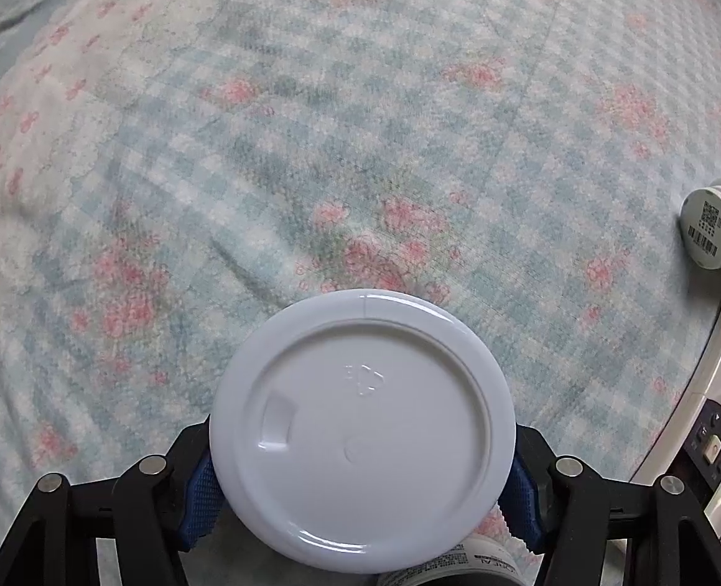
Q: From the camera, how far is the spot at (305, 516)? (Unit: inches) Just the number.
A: 2.9
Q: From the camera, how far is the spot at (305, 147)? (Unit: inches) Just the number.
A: 5.6
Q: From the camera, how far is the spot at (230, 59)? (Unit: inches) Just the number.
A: 5.9
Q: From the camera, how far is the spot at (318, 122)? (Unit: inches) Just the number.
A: 5.6
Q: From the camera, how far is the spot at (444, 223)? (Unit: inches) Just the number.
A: 5.4
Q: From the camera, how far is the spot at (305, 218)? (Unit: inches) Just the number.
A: 5.4
